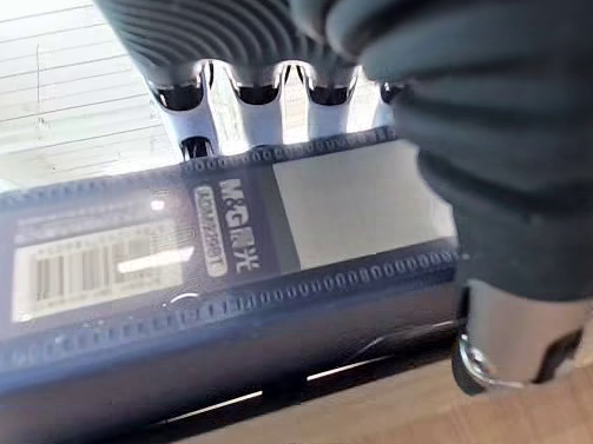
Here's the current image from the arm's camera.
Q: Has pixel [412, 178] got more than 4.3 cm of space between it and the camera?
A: yes
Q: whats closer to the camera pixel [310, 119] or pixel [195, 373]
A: pixel [195, 373]
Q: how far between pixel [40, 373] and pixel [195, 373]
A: 3.4 cm
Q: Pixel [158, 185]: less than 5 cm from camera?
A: no
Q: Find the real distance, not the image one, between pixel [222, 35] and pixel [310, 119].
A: 5.0 cm
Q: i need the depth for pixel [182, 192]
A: 9.8 cm
